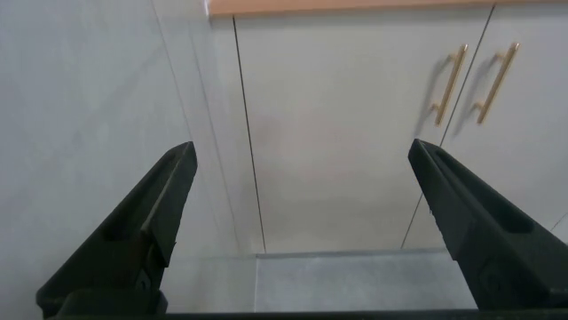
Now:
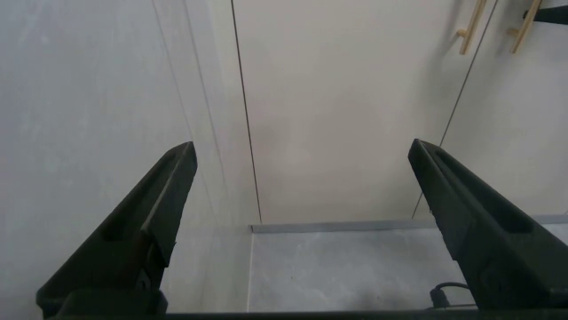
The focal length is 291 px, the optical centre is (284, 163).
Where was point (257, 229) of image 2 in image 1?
[262, 256]
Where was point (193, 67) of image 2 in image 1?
[212, 154]
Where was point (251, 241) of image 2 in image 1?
[256, 265]
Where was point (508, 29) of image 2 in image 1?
[475, 103]
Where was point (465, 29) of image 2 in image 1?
[439, 103]
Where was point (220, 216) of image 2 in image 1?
[232, 261]
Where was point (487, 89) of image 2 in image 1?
[463, 145]
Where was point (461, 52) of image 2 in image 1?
[437, 122]
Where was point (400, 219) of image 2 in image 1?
[392, 247]
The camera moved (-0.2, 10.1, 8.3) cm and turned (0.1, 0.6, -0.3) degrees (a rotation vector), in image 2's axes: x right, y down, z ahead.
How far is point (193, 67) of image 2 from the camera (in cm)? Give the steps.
Same point in image 1: (212, 154)
Lens distortion: small
Without the rotation = (212, 154) rotated by (-0.1, -0.6, 0.3) degrees = (209, 154)
Shift in y = 154 − 67 = 87 px
Pixels from centre = 154 − 163 = -9 px
Depth = (focal length × move down − pixels from centre × move ahead) / shift = (291 × 10.1 − (-9) × 8.3) / 87 = (2939.1 − (-74.7)) / 87 = 3013.8 / 87 = 34.6 cm
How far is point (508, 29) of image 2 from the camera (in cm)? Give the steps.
Same point in image 1: (475, 103)
Lens distortion: small
Without the rotation = (475, 103) rotated by (-0.1, -0.6, 0.3) degrees = (471, 105)
Shift in y = 105 − 29 = 76 px
Pixels from centre = 105 − 163 = -58 px
Depth = (focal length × move down − pixels from centre × move ahead) / shift = (291 × 10.1 − (-58) × 8.3) / 76 = (2939.1 − (-481.4)) / 76 = 3420.5 / 76 = 45.0 cm
